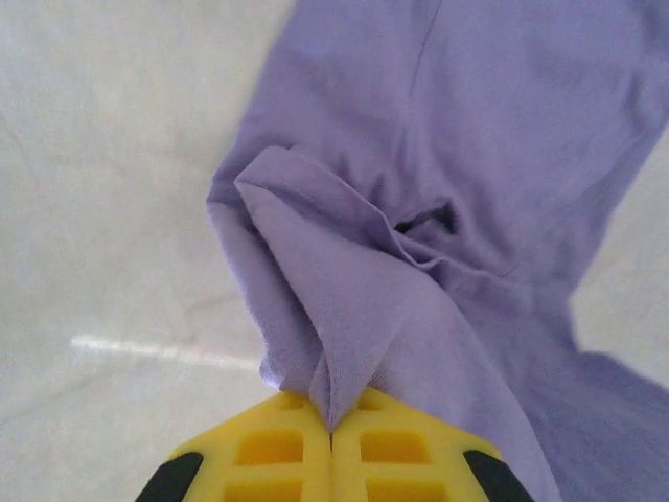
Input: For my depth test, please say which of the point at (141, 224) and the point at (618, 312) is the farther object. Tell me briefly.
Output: That would be the point at (618, 312).
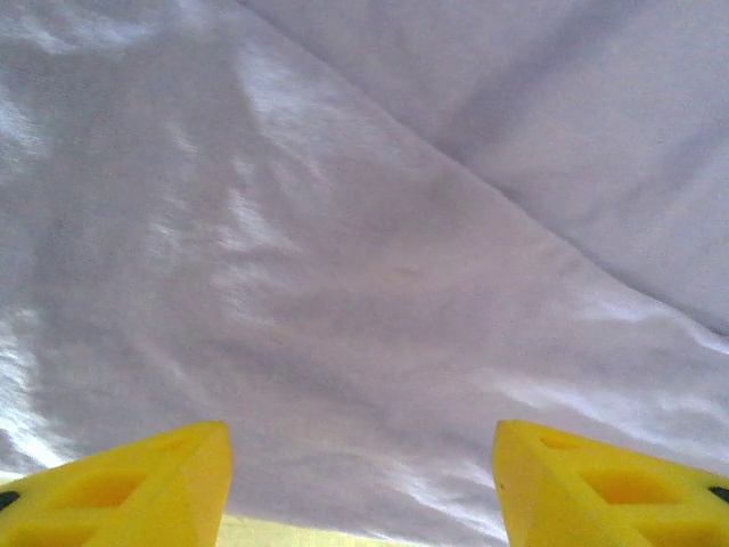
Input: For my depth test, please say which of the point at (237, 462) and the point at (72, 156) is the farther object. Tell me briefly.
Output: That would be the point at (237, 462).
